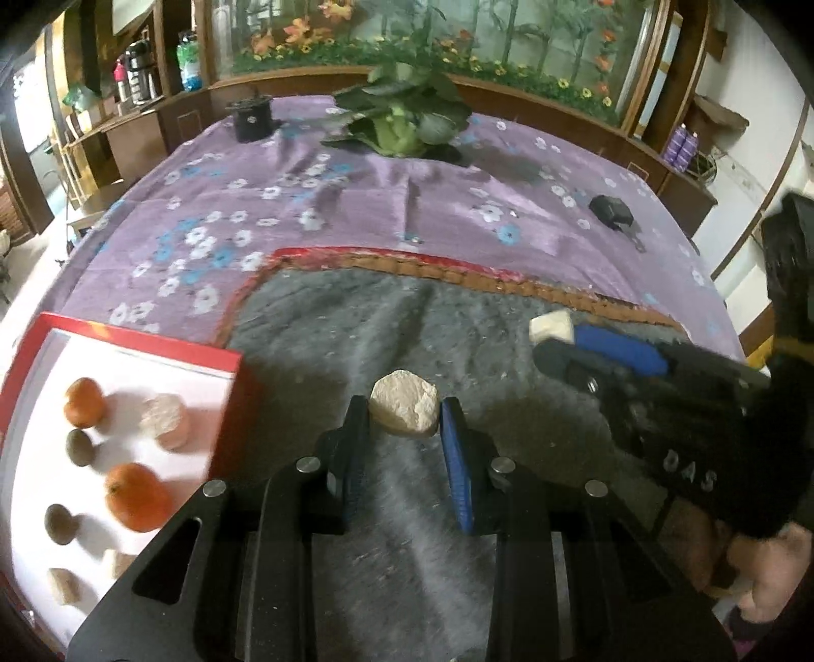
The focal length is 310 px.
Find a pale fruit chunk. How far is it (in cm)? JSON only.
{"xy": [403, 410], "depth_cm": 11.5}
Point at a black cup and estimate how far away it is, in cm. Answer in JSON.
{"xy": [253, 116], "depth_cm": 32.7}
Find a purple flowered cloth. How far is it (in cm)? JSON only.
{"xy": [357, 204], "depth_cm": 26.7}
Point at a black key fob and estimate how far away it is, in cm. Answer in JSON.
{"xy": [611, 209], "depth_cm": 29.8}
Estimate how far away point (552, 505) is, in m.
0.07
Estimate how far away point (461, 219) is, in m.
0.27
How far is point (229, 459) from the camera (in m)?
0.12
